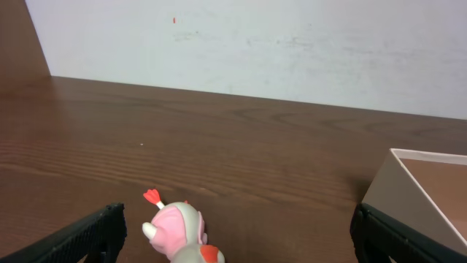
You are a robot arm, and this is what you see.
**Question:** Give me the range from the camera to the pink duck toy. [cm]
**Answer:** 22.0 centimetres

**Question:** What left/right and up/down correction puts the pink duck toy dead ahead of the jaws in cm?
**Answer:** left: 5.6 centimetres and down: 10.8 centimetres

